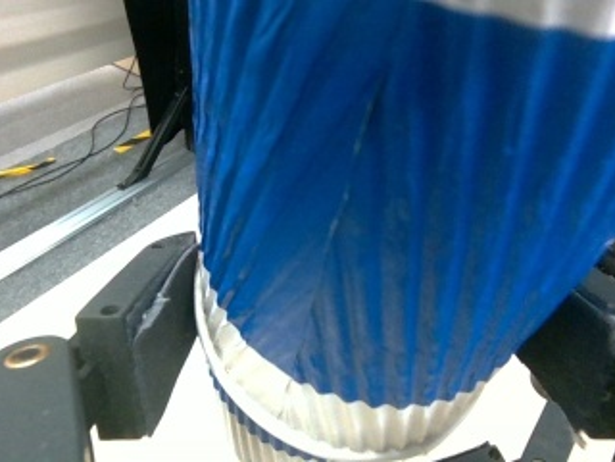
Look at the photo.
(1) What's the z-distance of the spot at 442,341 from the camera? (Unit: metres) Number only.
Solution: 0.062
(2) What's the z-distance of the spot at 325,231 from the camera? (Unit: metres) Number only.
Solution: 0.054
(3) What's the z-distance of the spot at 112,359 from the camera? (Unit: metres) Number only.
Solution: 0.065
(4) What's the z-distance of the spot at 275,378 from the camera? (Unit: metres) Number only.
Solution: 0.072
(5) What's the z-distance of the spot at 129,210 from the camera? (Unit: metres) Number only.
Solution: 1.466
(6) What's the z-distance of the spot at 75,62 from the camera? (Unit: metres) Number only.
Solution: 1.594
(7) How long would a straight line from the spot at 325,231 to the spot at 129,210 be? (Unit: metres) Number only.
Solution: 1.547
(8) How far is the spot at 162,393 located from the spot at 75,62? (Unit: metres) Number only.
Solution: 1.874
